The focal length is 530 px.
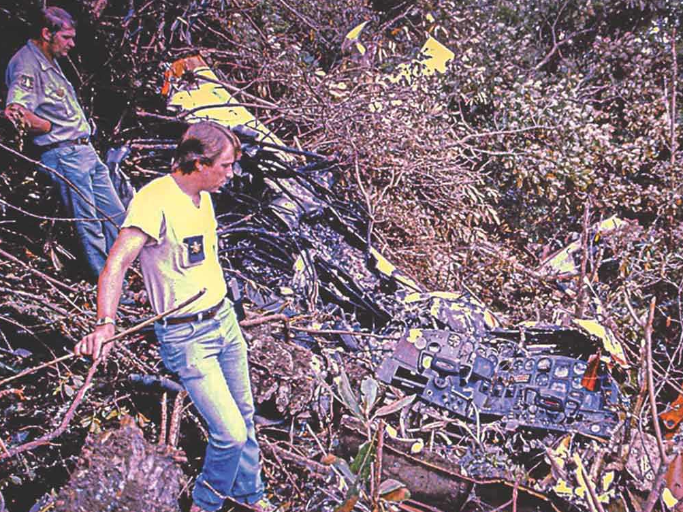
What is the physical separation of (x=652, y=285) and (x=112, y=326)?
505cm

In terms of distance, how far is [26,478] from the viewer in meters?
2.38

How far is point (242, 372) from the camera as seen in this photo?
2.29 meters

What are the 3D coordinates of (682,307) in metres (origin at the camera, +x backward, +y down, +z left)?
(-4.99, 0.48, -3.19)

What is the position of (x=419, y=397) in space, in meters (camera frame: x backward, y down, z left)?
(-3.13, 0.84, -0.46)

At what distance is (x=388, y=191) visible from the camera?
517 cm

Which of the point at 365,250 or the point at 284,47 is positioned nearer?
the point at 365,250

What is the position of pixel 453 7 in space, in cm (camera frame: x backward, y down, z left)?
(-761, -356, -161)

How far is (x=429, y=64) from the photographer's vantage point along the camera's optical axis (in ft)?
21.3

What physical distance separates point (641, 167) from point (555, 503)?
5.70 metres

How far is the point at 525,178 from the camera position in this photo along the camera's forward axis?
6247 mm

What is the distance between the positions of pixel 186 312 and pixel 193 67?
2.90 m

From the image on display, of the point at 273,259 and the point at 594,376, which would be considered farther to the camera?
the point at 273,259

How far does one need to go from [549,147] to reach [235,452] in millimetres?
5575

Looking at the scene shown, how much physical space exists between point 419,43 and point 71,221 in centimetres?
583

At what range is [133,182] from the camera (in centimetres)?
370

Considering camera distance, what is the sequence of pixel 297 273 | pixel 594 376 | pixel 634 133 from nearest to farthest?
1. pixel 594 376
2. pixel 297 273
3. pixel 634 133

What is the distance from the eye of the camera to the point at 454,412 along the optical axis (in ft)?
10.1

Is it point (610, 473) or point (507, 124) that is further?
point (507, 124)

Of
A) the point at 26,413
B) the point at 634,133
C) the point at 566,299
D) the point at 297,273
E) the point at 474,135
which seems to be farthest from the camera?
the point at 634,133

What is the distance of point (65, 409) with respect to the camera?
2.50m

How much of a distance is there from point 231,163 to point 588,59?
24.1ft

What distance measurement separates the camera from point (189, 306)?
204 cm
